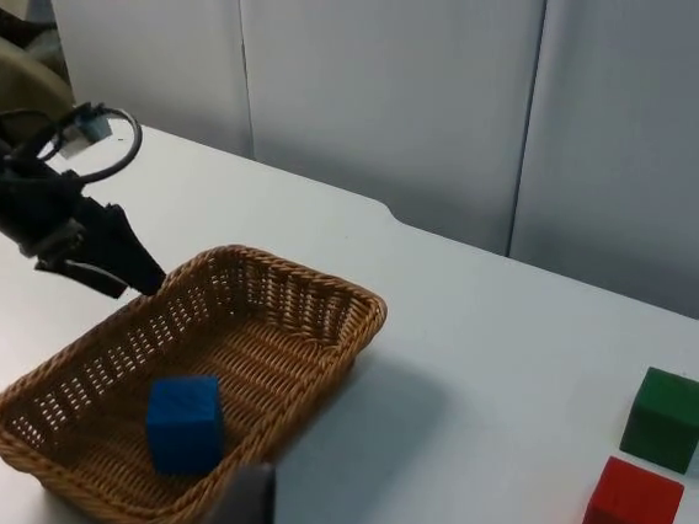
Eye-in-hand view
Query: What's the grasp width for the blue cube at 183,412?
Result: 5.3 centimetres.
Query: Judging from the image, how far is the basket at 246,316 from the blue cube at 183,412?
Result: 19.7 centimetres.
